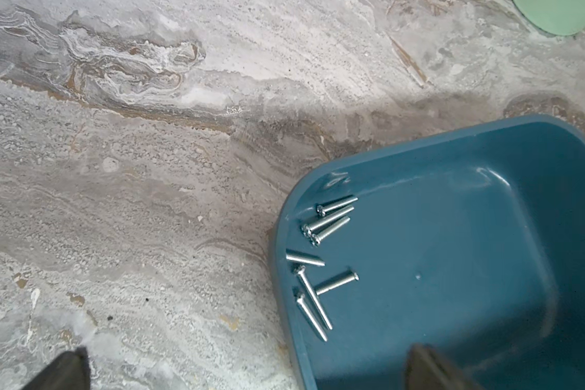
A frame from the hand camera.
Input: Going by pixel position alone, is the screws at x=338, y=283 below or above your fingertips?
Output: above
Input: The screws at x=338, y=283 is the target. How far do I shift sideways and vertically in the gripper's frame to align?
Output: right by 2.5 in, down by 3.7 in
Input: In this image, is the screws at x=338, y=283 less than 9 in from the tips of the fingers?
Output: yes
